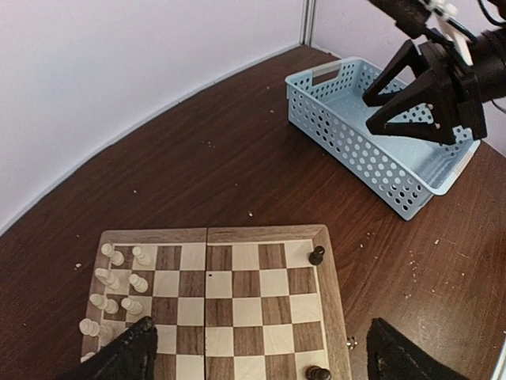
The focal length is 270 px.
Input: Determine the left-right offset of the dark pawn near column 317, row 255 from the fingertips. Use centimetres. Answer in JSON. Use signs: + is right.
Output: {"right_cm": 5.9}
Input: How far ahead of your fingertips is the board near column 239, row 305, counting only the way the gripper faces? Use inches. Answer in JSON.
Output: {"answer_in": 5.0}
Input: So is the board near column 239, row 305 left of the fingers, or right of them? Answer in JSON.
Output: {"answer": "left"}
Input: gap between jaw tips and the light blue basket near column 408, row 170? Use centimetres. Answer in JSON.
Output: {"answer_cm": 28.0}
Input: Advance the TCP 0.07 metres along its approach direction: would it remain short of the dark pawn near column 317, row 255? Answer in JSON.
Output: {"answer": true}
